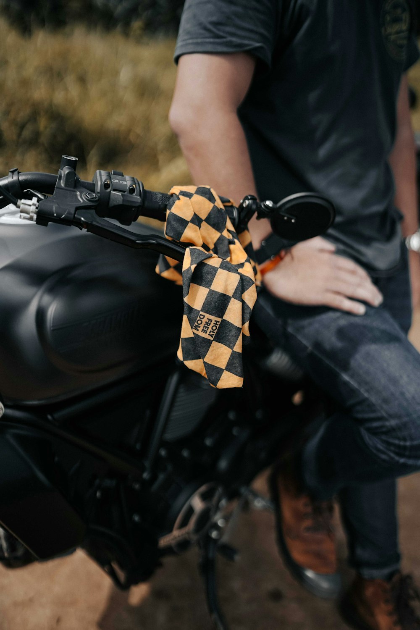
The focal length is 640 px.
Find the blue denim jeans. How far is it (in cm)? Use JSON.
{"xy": [360, 413], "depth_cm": 120.1}
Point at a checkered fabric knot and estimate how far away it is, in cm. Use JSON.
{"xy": [211, 284], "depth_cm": 89.8}
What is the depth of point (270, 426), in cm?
146.2
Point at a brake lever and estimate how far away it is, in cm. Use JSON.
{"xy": [127, 235], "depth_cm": 91.0}
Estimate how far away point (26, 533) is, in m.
1.06
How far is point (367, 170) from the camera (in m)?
1.30
